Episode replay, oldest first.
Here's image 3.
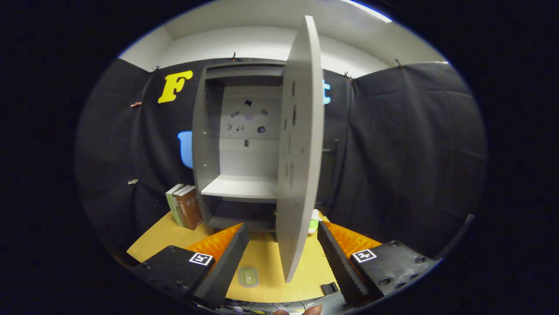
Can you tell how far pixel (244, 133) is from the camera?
373 millimeters.
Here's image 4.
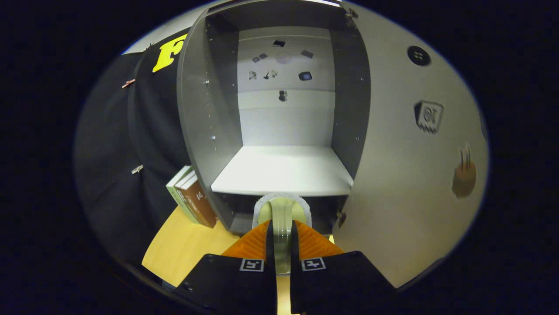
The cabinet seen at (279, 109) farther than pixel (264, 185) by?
151 millimeters.
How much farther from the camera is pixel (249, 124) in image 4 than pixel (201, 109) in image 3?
271 millimeters.
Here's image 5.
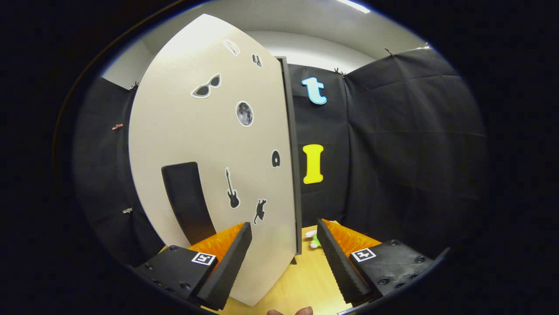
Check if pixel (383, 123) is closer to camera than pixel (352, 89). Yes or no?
Yes.
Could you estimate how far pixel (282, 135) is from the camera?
373 millimeters.
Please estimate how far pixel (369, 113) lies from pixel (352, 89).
371 millimeters.
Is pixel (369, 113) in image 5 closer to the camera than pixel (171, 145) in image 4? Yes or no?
No.
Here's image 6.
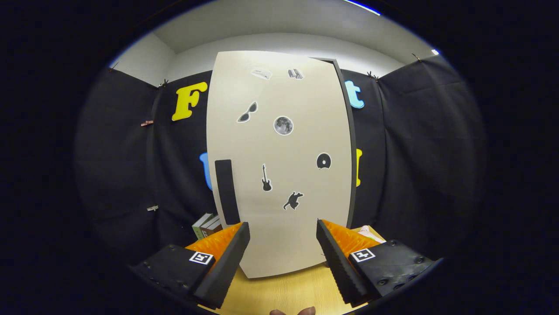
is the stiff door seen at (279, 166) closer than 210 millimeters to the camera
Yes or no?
No.
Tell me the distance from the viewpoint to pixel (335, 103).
363 millimeters.
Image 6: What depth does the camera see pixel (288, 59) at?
317 millimeters.
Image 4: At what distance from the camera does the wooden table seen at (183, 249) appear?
370 millimeters.
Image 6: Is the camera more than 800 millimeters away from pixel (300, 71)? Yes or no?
No.
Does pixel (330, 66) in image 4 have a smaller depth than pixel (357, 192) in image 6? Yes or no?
Yes.
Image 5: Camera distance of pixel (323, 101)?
1090 millimeters.
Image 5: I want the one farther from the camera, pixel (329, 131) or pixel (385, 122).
Pixel (329, 131).
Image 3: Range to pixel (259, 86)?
334 millimeters.
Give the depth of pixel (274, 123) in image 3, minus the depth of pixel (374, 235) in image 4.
196 millimeters.
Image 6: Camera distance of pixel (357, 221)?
1097 millimeters.
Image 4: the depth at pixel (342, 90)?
360 millimeters.
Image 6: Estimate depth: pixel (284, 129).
323 millimeters.
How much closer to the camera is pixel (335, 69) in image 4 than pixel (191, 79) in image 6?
462 millimeters.
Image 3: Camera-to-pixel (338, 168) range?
614 millimeters.
